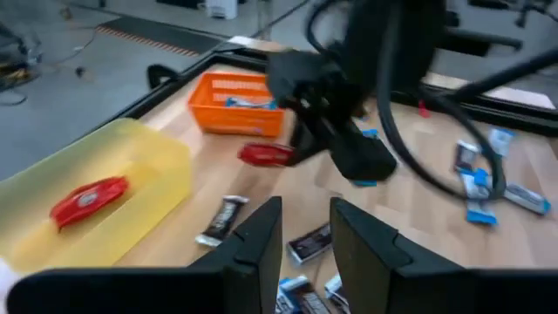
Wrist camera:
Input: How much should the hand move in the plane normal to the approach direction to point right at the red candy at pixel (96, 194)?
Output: Aligning the claw with the red candy at pixel (96, 194) in the gripper's own frame takes 22.7 cm to the left and 9.5 cm down.
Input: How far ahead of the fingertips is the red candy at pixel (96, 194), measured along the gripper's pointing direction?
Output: 19.7 cm forward.
